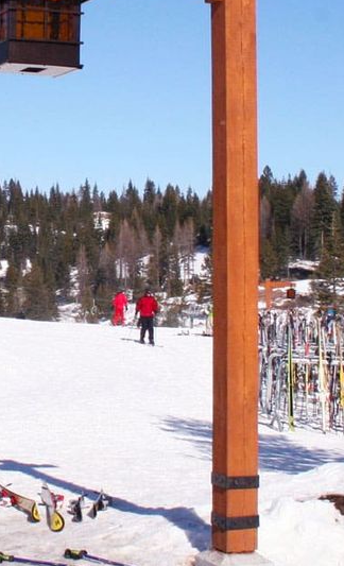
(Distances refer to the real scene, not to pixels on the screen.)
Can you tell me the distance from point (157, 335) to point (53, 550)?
88.2ft

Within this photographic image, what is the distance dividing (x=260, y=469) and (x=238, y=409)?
5996mm

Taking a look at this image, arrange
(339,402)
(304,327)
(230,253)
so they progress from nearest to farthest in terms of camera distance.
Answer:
(230,253) → (339,402) → (304,327)

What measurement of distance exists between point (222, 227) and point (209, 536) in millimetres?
2174

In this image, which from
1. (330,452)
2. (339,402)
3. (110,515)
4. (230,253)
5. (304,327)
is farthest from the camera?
(304,327)

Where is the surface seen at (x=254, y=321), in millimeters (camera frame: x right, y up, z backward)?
(517, -240, -7094)

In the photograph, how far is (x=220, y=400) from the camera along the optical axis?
23.3 ft

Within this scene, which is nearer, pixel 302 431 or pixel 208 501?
pixel 208 501

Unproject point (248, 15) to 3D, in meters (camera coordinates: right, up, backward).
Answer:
(0.50, 1.73, -7.19)

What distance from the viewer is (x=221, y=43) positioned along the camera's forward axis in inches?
281

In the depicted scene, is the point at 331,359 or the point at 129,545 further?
the point at 331,359

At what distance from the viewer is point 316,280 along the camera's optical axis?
3116 inches

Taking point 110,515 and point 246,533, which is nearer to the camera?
point 246,533

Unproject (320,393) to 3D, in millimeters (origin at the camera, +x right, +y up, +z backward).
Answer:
(2320, -1727, -17744)

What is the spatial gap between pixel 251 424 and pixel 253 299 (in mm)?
779

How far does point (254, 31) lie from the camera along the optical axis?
283 inches

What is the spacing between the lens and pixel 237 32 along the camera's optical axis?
23.4 ft

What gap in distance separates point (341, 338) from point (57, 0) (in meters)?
12.6

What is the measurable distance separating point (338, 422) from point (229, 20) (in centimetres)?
1204

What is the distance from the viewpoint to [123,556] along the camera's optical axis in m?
7.56

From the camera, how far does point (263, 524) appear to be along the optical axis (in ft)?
24.9

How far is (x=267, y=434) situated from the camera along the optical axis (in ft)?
55.6

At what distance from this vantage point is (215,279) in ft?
23.3
